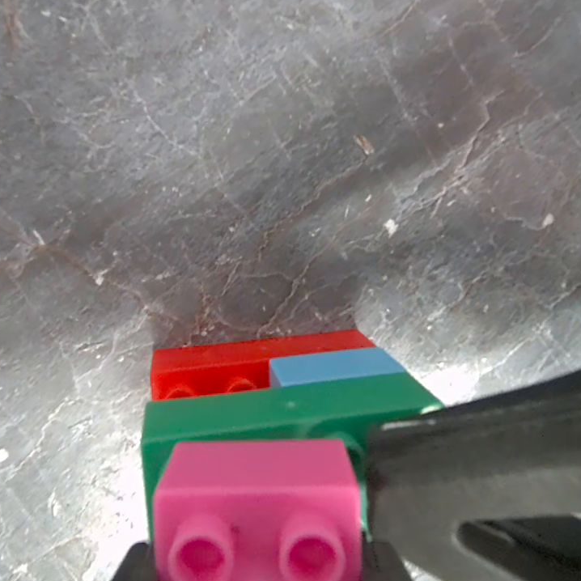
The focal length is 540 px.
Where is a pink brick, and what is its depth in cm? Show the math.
Pixel: (255, 502)
Edges: (159, 574), (359, 571)
Span in the image = √((359 − 159)² + (574 − 571)²) = 200 px
Actual span ≈ 3.1 cm
Distance from the camera = focal length × actual span ÷ span in the image = 540 × 3.1 ÷ 200 = 8.4 cm
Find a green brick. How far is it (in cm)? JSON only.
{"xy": [336, 408], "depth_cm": 11.4}
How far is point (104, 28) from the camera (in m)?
0.145
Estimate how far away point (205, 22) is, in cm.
14.8
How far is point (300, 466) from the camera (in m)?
0.088
